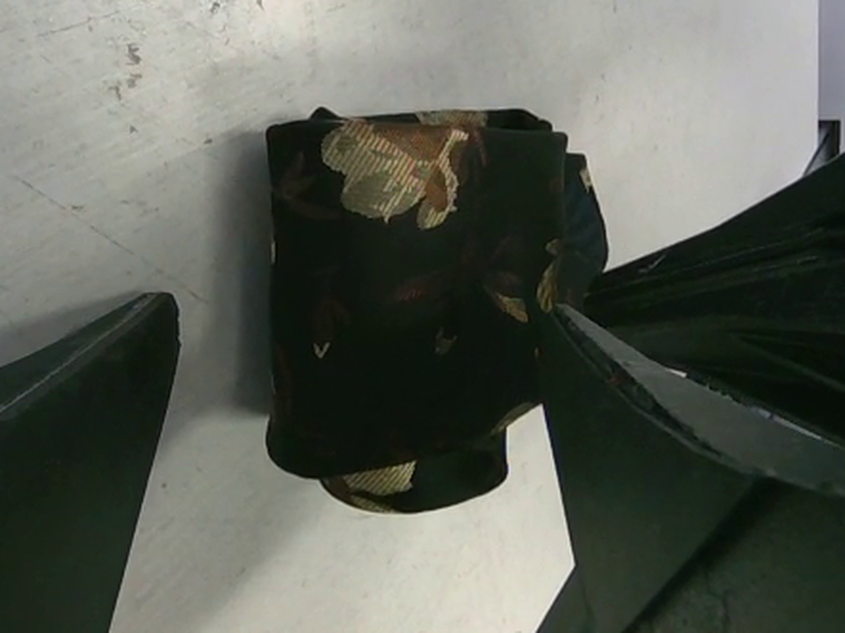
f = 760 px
Fingertips to the fabric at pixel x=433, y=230, what's the distance?
(A) 23 mm (B) 81 mm (C) 12 mm (D) 43 mm
(A) 23 mm
